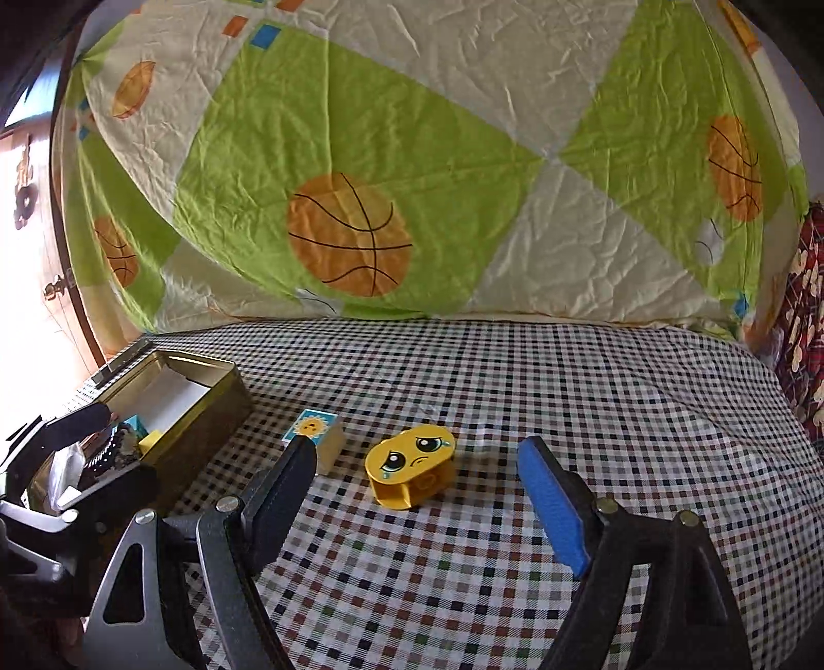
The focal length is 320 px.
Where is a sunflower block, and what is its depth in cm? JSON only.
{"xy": [322, 426], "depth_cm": 22.4}
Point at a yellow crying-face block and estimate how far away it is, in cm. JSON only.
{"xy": [410, 466], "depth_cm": 18.8}
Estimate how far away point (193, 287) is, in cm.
43.4
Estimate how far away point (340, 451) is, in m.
0.24
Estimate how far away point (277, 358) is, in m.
0.38
